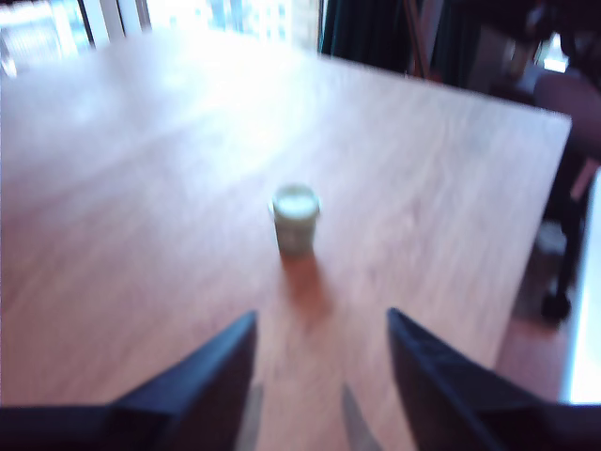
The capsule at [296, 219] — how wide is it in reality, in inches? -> About 1.1 inches.
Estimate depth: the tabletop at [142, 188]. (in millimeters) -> About 382 millimeters.
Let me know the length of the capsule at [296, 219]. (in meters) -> About 0.053 meters.
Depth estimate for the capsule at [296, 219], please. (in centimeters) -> About 28.4 centimeters.
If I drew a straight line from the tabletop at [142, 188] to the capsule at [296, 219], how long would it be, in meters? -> About 0.172 meters.
